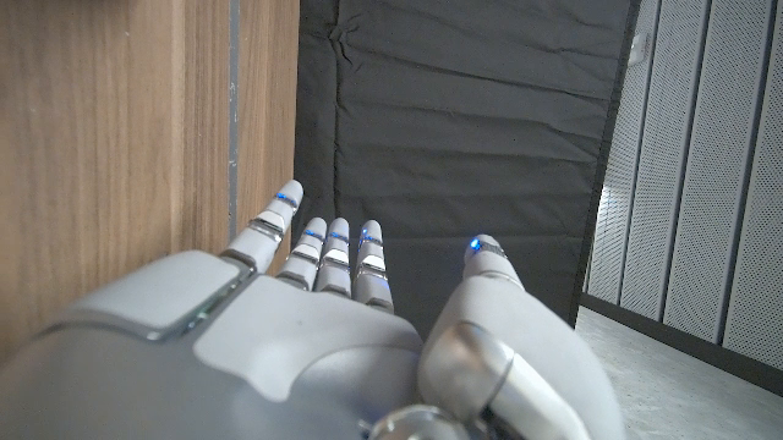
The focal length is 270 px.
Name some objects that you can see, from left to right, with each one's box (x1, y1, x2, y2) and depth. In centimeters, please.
- wooden cabinet: [0, 0, 299, 362], 14.2 cm
- black fabric curtain: [294, 0, 637, 335], 66.9 cm
- perforated metal panel: [587, 0, 659, 303], 149.2 cm
- perforated metal panel: [620, 0, 707, 319], 123.1 cm

